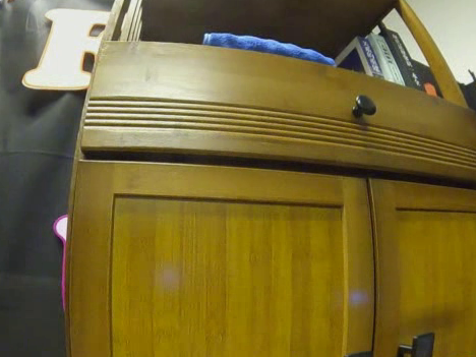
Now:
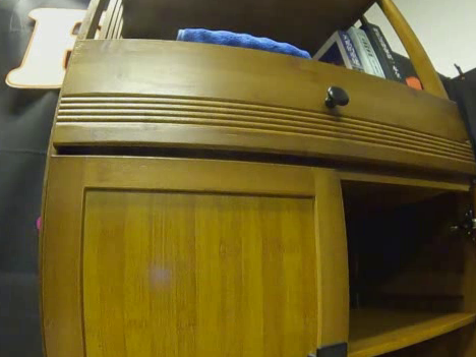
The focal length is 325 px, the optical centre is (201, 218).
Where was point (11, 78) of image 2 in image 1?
[28, 79]
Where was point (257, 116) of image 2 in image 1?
[287, 124]
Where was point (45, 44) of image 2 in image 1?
[62, 45]
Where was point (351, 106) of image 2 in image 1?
[377, 115]
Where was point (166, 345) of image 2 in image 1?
[194, 353]
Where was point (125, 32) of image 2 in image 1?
[143, 34]
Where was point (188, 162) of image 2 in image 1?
[219, 169]
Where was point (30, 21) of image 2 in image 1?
[46, 22]
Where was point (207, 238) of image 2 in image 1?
[238, 246]
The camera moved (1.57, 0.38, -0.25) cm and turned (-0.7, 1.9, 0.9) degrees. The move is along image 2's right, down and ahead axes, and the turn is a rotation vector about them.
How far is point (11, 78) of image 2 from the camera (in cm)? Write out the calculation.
In image 1: (28, 79)
Lens distortion: too large to triangulate
Depth ≈ 57.1 cm
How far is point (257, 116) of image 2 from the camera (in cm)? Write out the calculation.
In image 1: (287, 124)
Lens distortion: too large to triangulate
Depth ≈ 28.1 cm
